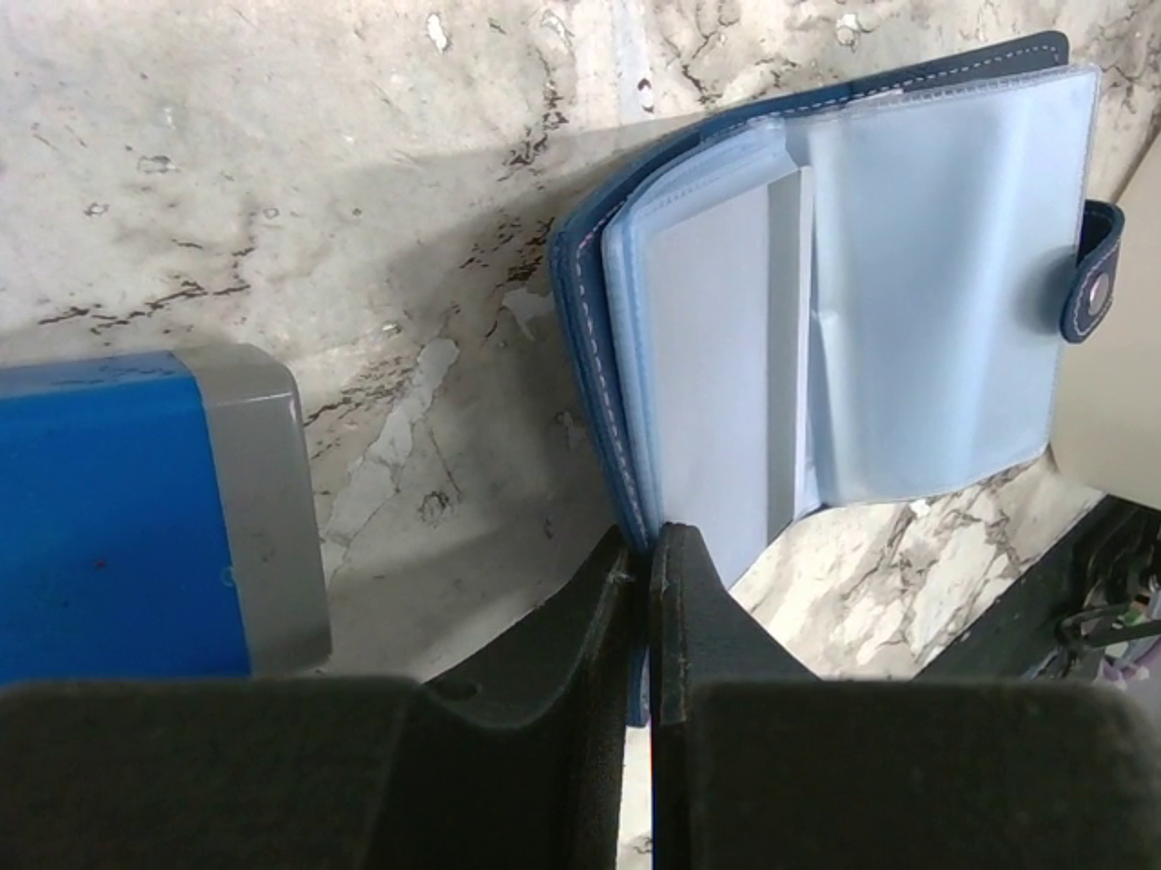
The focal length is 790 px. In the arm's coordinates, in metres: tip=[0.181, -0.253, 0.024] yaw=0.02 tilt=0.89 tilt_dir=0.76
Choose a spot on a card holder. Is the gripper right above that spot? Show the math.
Card holder: at (829, 267)
Spot straight below the gripper: (592, 515)
Offset right in the picture ≈ 0.049 m
Offset up in the picture ≈ 0.048 m
Picture right, in the arm's axes = (cos(yaw), sin(yaw)) = (cos(0.02), sin(0.02)) = (1.000, 0.020)
Picture up, in the arm's axes = (-sin(yaw), cos(yaw)) = (-0.020, 1.000)
Move = offset right · picture right + offset up · picture up = 0.049 · (1.000, 0.020) + 0.048 · (-0.020, 1.000) = (0.048, 0.049) m
New position = tip + move = (0.181, -0.253) + (0.048, 0.049) = (0.229, -0.204) m
Distance to move = √(0.048² + 0.049²) = 0.069 m
Lined up (within 0.02 m)? 0.069 ≥ 0.02, so no
